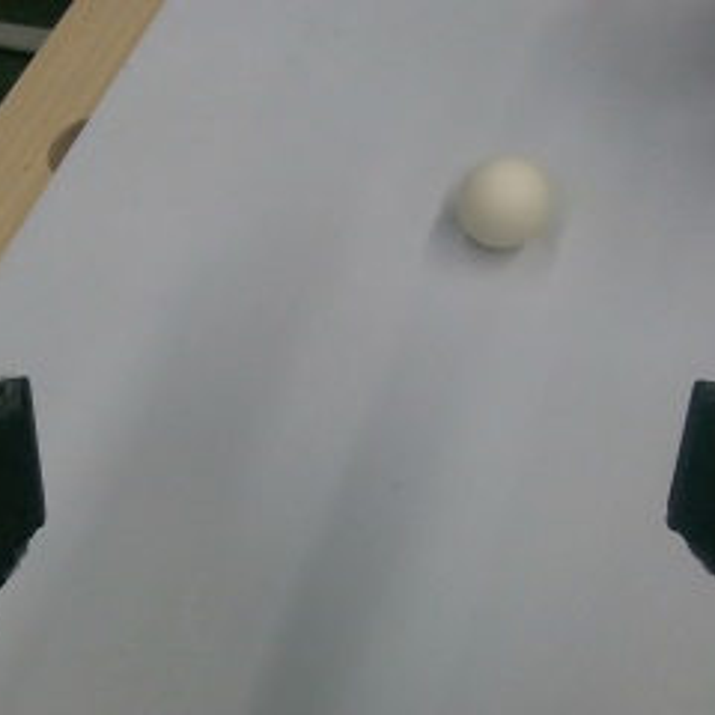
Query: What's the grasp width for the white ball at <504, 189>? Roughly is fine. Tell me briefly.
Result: Approximately 4 centimeters.
